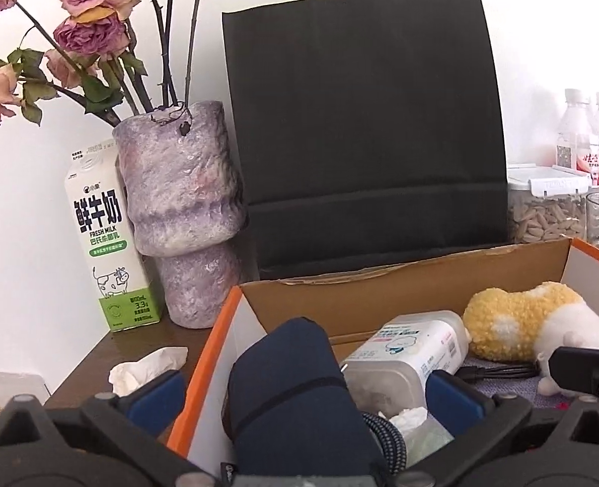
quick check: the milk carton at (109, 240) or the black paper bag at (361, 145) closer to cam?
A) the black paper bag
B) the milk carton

A

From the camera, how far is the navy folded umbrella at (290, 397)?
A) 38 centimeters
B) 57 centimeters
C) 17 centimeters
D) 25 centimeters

C

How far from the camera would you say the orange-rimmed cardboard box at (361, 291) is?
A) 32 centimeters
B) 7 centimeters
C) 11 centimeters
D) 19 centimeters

A

